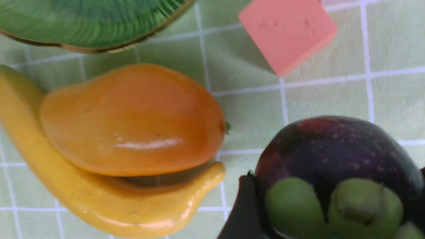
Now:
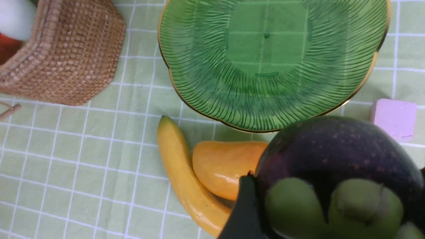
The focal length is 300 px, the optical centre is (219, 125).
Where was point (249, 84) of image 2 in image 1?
out of view
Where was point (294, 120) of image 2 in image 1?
[183, 3]
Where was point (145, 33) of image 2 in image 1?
out of view
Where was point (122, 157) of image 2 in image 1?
out of view
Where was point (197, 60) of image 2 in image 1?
out of view
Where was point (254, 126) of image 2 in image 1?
[120, 37]
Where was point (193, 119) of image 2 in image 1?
[50, 58]
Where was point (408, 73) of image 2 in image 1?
out of view
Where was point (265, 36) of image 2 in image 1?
out of view
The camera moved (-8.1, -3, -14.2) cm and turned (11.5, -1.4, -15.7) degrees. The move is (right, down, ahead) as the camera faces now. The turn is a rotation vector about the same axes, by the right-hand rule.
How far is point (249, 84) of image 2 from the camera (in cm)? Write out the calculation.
Same point in image 1: out of view, so can't triangulate
Depth ~ 37.5 cm
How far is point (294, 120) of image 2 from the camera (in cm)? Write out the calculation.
Same point in image 1: (183, 3)
Lens distortion: small
With the camera's turn undone = (183, 3) rotated by (-11.5, 1.4, 15.7) degrees = (217, 64)
Disparity in x = 217 - 294 = -77 px
Pixels from centre = 217 - 219 = -2 px
Depth = (focal length * move right - pixels from centre * move ahead) / disparity = (300 * (-8.1) - (-2) * (-14.2)) / (-77) = (-2430 - 28.4) / (-77) = -2458.4 / (-77) = 31.9 cm
